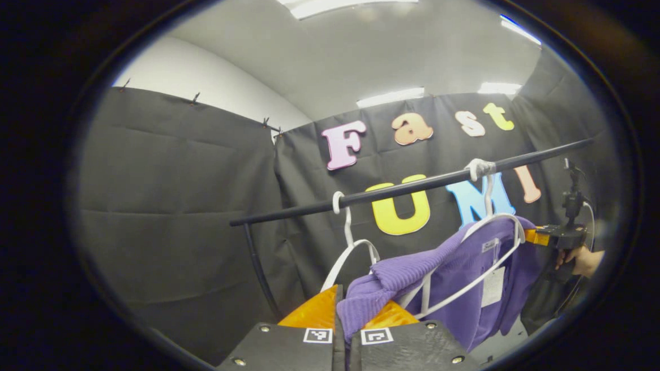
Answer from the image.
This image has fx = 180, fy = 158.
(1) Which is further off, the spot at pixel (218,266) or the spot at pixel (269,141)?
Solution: spot at pixel (269,141)
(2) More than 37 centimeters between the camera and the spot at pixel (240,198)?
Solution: yes
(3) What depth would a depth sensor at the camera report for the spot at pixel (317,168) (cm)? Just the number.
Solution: 109.1
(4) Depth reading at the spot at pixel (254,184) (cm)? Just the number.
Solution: 98.2
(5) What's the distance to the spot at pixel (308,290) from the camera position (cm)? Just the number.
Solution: 86.0
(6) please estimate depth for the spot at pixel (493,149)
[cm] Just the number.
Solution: 67.5
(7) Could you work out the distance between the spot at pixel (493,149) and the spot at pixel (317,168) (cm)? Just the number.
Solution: 107.5
